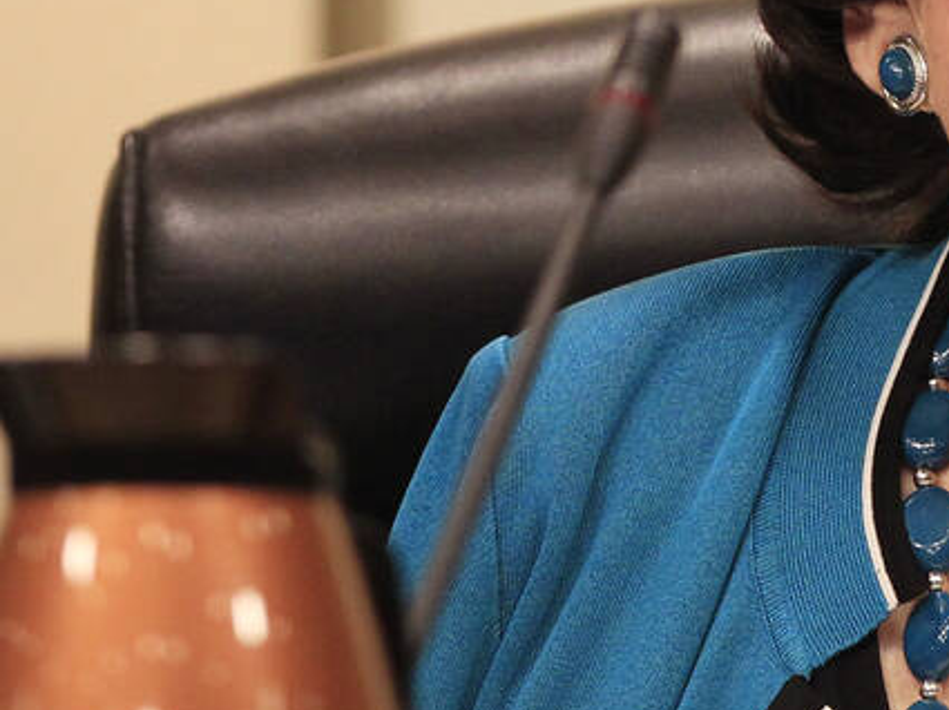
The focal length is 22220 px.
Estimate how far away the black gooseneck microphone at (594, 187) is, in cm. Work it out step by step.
Edges: (668, 14), (402, 635)
Real size across the line of sight: about 15.3 cm
Apparent size = sqrt((668 - 402)^2 + (635 - 14)^2) = 676 px
Depth = focal length * real size / apparent size = 22220 * 15.3 / 676 = 502.9 cm
